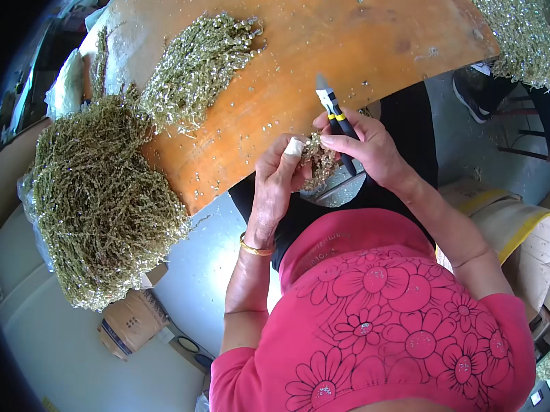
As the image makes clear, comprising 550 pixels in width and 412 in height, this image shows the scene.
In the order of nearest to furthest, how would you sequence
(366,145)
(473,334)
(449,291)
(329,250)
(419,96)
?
(473,334)
(449,291)
(366,145)
(329,250)
(419,96)

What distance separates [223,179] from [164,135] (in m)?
0.159

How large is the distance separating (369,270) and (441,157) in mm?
875

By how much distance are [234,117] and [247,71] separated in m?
0.082

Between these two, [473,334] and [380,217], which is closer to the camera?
[473,334]

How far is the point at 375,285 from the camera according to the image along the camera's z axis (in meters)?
0.179

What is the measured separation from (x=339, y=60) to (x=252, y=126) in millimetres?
173

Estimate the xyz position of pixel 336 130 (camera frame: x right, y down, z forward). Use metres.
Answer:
(0.073, -0.094, 0.242)

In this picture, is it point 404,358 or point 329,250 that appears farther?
point 329,250

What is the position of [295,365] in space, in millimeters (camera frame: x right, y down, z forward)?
(12, 141, 148)

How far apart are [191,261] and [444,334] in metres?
1.326

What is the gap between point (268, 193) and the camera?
0.244 meters

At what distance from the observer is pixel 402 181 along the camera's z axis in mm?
211

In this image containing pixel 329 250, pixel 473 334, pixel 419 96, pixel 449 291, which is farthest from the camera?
pixel 419 96

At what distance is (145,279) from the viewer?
1.147 m

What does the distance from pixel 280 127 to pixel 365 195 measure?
273 millimetres

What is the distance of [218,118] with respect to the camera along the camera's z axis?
0.329m

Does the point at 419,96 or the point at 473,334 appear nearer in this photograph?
the point at 473,334

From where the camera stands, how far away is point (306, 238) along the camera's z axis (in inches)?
14.78

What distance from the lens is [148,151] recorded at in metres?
0.380

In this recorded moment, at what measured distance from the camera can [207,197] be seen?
0.380 meters

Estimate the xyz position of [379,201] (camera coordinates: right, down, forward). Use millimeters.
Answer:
(245, -12, 459)

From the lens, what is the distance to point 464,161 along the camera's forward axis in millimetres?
689
